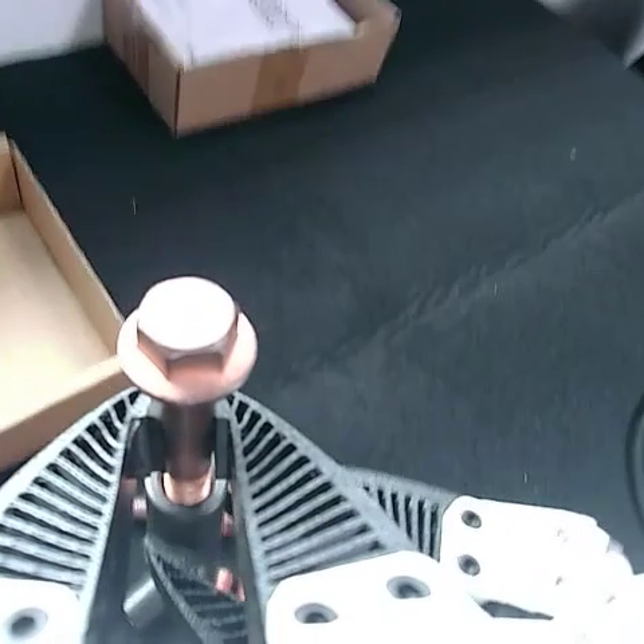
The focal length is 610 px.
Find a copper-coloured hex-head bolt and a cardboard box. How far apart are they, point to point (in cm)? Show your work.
Copper-coloured hex-head bolt: pixel (187, 348), depth: about 8.7 cm
Cardboard box: pixel (240, 87), depth: about 41.2 cm
Offset in the image plane: about 15.7 cm
Depth offset = 41.2 - 8.7 = 32.5 cm
Total distance = sqrt(offset in the image plane^2 + depth offset^2) = sqrt(15.7^2 + 32.5^2) = 36.1 cm
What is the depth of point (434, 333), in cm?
35.5
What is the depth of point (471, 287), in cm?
38.1
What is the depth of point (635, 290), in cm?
41.3
